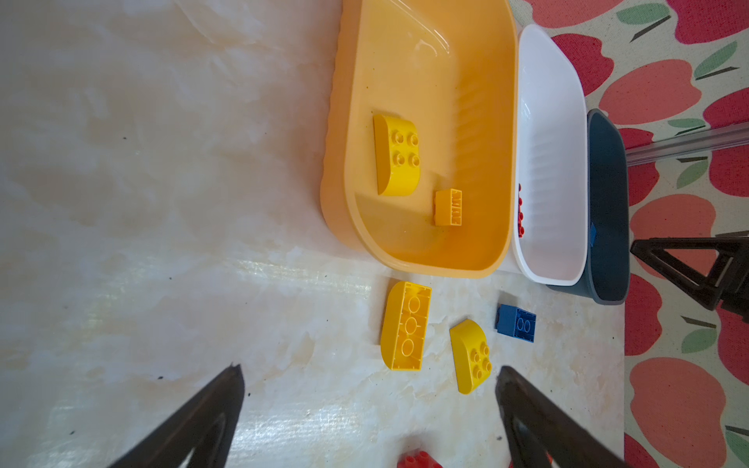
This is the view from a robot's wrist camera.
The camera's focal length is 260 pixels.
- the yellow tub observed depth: 10 in
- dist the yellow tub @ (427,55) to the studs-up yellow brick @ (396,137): 5 in
